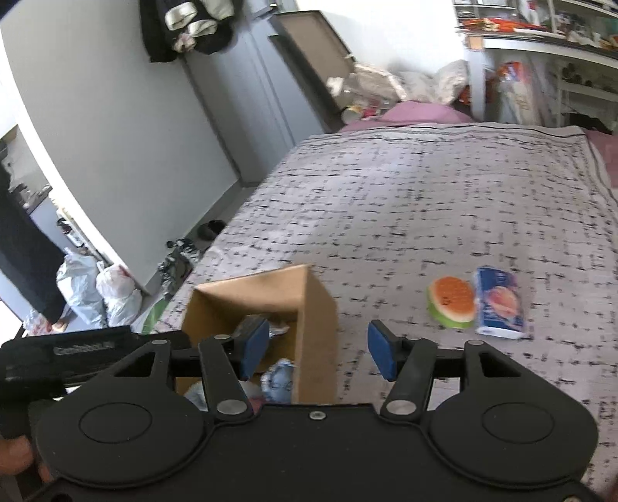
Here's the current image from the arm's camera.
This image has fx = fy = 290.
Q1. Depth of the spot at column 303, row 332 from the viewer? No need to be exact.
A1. Its depth is about 23 cm.

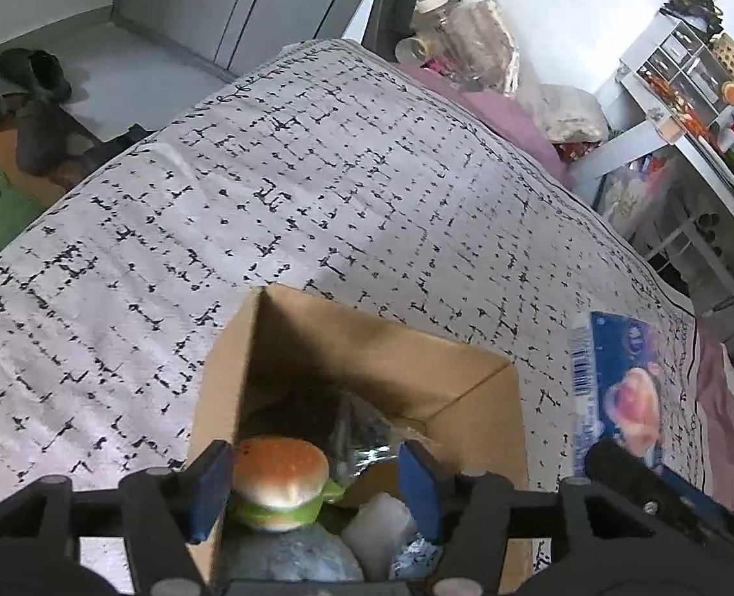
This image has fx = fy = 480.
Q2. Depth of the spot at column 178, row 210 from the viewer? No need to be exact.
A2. Its depth is about 33 cm.

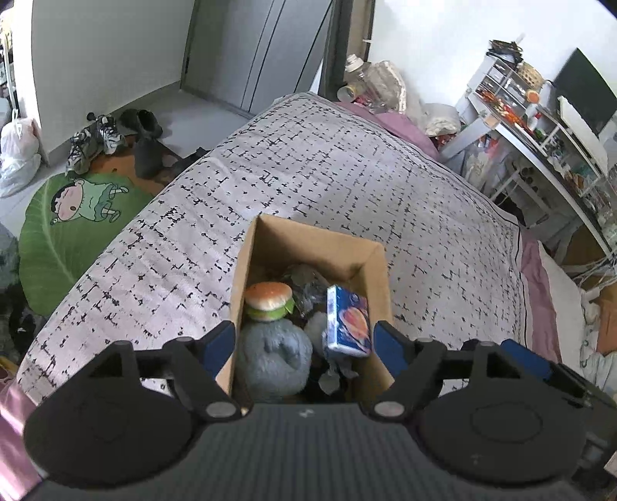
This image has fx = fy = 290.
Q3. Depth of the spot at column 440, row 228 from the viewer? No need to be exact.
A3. Its depth is about 54 cm.

